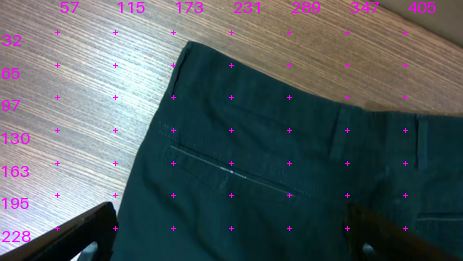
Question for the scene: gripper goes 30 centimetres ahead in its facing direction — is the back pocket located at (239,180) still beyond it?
No

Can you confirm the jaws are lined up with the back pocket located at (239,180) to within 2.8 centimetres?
No

